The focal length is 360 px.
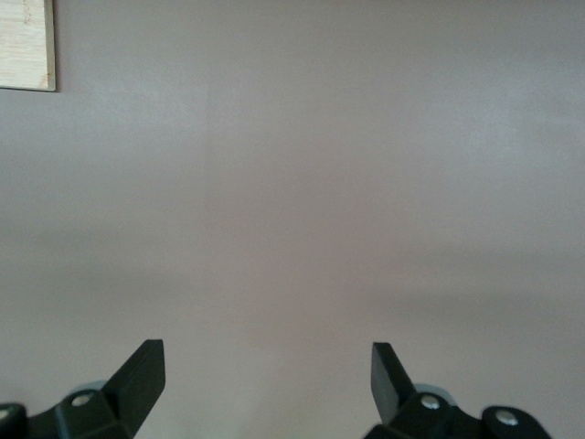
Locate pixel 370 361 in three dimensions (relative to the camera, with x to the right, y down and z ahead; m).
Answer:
(0.127, 0.236, 0.590)

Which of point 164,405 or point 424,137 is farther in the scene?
point 164,405

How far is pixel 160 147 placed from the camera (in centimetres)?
55.0

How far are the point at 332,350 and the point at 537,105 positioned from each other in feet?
1.60

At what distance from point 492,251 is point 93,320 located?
668mm

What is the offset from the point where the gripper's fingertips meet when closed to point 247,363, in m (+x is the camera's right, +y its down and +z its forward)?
(-0.070, 0.184, 0.439)

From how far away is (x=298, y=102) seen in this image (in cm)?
52.8

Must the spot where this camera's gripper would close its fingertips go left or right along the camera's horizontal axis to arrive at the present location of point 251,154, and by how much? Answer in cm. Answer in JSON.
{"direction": "left", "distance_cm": 5.5}

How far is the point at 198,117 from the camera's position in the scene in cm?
53.9

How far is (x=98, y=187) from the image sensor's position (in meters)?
0.56

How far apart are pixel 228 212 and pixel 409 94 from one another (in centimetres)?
32.7

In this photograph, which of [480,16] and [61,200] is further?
[61,200]

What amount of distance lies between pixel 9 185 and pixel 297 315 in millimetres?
518

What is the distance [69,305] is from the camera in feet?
1.98

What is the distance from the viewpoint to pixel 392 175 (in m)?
0.54

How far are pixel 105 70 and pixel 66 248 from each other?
29.4cm

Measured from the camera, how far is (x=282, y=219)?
558 mm

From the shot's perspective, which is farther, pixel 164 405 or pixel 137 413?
pixel 164 405

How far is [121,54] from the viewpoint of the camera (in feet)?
1.74

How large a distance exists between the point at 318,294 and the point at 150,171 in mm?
333

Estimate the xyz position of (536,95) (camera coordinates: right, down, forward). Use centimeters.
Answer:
(35.0, -18.2, 50.8)

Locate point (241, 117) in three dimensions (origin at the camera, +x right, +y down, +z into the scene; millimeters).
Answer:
(-80, -157, 536)

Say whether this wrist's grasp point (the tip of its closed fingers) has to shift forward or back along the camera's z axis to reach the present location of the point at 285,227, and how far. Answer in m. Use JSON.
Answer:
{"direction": "forward", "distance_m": 0.396}

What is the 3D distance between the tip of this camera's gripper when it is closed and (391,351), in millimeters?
56

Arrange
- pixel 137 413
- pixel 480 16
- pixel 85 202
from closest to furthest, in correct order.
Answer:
1. pixel 137 413
2. pixel 480 16
3. pixel 85 202

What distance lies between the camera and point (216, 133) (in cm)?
54.2

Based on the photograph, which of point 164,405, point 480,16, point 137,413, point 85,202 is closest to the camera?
point 137,413
